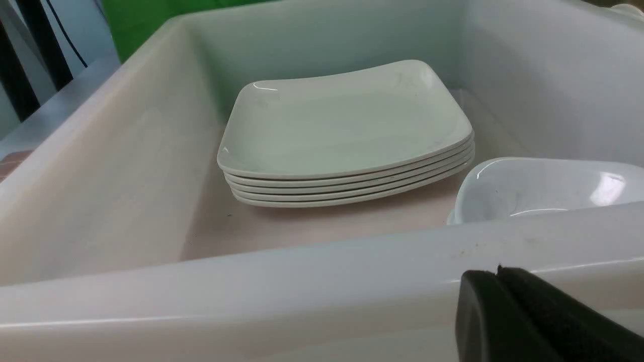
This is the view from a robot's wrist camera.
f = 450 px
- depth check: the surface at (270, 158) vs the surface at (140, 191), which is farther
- The surface at (270, 158)
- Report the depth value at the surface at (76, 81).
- 88.4 centimeters
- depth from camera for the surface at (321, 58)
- 58.4 centimeters
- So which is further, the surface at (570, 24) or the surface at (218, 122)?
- The surface at (218, 122)
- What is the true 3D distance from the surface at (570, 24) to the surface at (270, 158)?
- 28.1 centimeters
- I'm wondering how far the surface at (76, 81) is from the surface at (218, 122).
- 48.5 centimeters
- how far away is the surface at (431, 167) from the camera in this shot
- 38.2 centimeters
